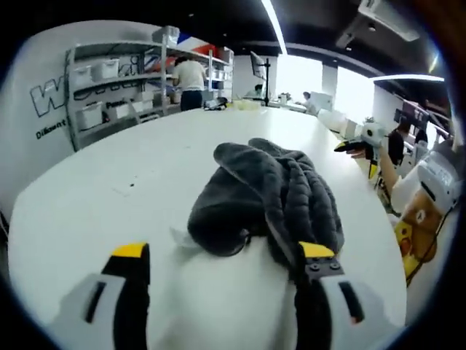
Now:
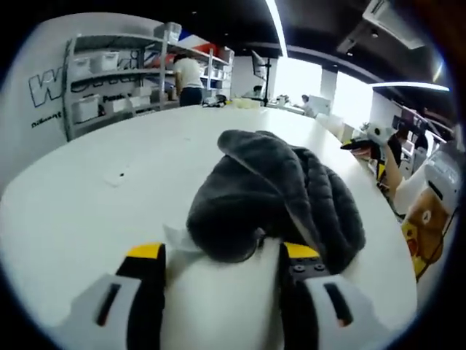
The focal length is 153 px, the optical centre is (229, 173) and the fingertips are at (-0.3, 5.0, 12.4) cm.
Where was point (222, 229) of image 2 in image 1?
[214, 229]
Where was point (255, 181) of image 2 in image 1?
[245, 189]
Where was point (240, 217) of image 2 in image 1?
[228, 220]
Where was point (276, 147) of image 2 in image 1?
[261, 160]
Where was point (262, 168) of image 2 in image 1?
[249, 179]
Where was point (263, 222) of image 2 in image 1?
[250, 224]
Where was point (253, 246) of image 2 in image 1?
[242, 243]
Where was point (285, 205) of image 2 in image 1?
[264, 212]
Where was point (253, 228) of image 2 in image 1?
[239, 229]
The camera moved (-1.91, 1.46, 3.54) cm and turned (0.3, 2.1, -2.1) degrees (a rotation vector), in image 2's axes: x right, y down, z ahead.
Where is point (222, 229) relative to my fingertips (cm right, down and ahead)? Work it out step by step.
In image 1: (214, 229)
Lens distortion: small
With the camera's turn undone = (214, 229) rotated by (-0.3, -2.1, 2.1) degrees = (206, 229)
Disparity in x = 206 - 222 = -16 px
Pixels from centre = 206 - 229 = -23 px
Depth = (focal length × move right - pixels from centre × move ahead) / disparity = (153 × (-1.91) - (-23) × 3.54) / (-16) = (-292.23 - (-81.42)) / (-16) = -210.81 / (-16) = 13.2 cm
Right of the camera ≈ -0.6 cm
Down from the camera ≈ 5.1 cm
From the fingertips = (right, down, depth) - fingertips = (-0.6, 5.1, 13.2) - (-0.3, 5.0, 12.4) = (-0.3, 0.1, 0.8) cm
Between the fingers? maybe
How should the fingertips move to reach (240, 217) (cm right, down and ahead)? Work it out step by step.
In image 1: (228, 220)
Lens distortion: small
With the camera's turn undone = (228, 220) rotated by (-0.3, -2.1, 2.1) degrees = (221, 221)
Disparity in x = 221 - 240 = -19 px
Pixels from centre = 221 - 229 = -8 px
Depth = (focal length × move right - pixels from centre × move ahead) / disparity = (153 × (-1.91) - (-8) × 3.54) / (-19) = (-292.23 - (-28.32)) / (-19) = -263.91 / (-19) = 13.9 cm
Right of the camera = (x - centre x) × depth / focal length = (240 - 229) × 13.9 / 153 = 1.0 cm
Down from the camera = (y - centre y) × depth / focal length = (217 - 173) × 13.9 / 153 = 4.0 cm
From the fingertips = (right, down, depth) - fingertips = (1.0, 4.0, 13.9) - (-0.3, 5.0, 12.4) = (1.3, -1.0, 1.5) cm
Between the fingers? maybe
